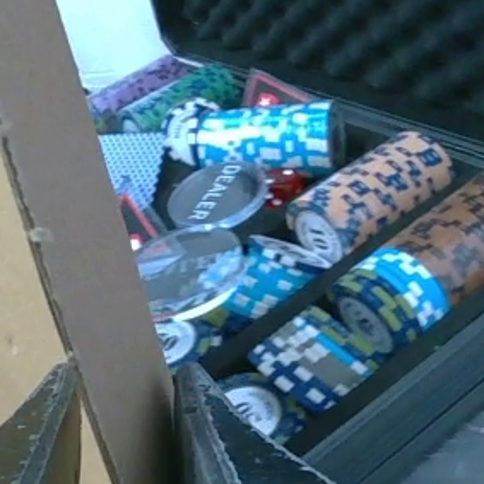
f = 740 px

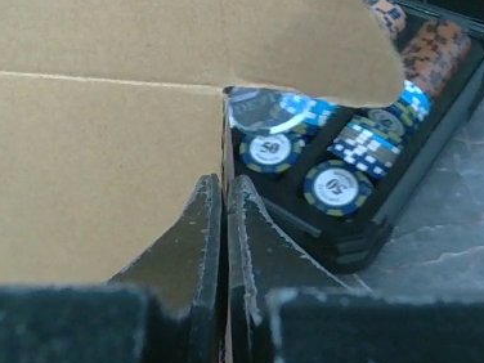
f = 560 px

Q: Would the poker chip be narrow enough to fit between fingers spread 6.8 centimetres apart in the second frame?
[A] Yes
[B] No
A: [A]
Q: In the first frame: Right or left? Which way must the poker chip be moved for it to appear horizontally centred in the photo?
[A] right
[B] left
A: [B]
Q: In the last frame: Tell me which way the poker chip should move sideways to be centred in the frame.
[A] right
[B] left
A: [B]
